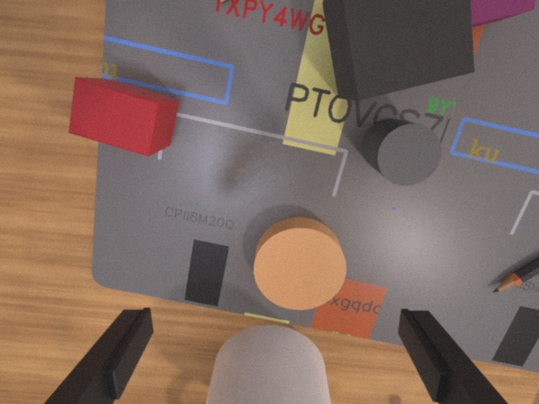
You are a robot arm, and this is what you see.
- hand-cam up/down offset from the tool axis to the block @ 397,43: up: 3.7 in
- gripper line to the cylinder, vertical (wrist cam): up: 1.9 in
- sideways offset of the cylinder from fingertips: right: 2.5 in
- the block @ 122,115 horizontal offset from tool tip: left: 2.9 in
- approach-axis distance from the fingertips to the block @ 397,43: 2.1 in
